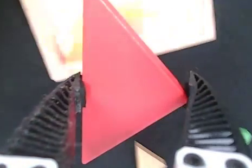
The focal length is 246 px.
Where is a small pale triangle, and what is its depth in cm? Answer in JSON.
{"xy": [147, 167], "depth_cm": 21.4}
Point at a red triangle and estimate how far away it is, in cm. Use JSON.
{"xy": [120, 79], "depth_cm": 12.5}
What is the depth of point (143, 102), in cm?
12.8
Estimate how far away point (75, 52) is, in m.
0.173
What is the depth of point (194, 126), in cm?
9.1
